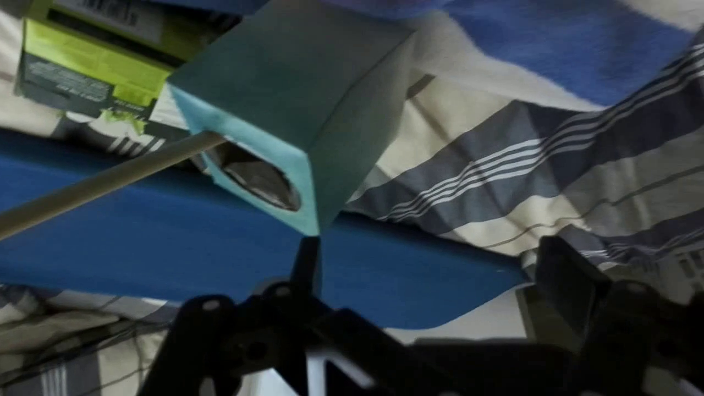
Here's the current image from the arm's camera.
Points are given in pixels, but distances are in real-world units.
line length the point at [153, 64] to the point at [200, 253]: 40.3 cm
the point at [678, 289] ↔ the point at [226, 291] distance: 117.2 cm
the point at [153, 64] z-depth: 27.7 cm
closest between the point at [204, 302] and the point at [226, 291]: the point at [204, 302]
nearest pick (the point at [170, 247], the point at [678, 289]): the point at [170, 247]
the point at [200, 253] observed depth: 62.5 cm
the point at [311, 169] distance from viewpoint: 22.2 cm
